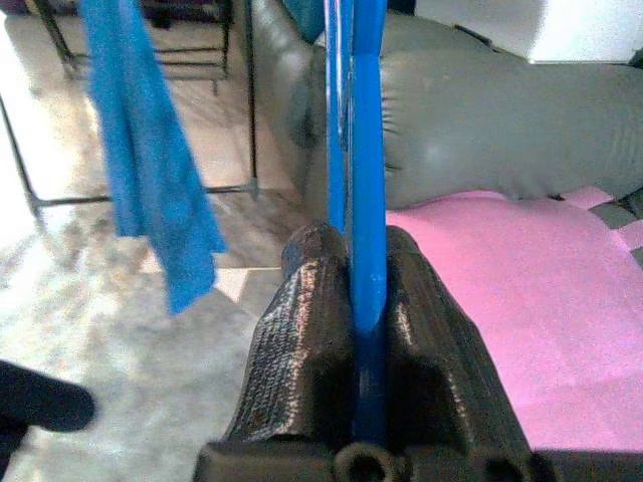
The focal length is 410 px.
Q1. Which has more distance from the camera: the surface at <614, 368> or the surface at <498, 178>? Tell me briefly.
A1. I'd go with the surface at <498, 178>.

Q2. Depth-wise, the surface at <467, 126> or the surface at <621, 37>: which comes first? Tell me briefly.
A2. Looks like the surface at <467, 126>.

Q3. Which has the larger distance to the camera, the surface at <147, 400> or the surface at <622, 257>? Tell me briefly.
A3. The surface at <147, 400> is deeper.

Q4. The surface at <379, 23> to the surface at <621, 37>, how far? In centimetres, please. Roughly is fine. Tell me briefly.
A4. Estimated: 75 cm.

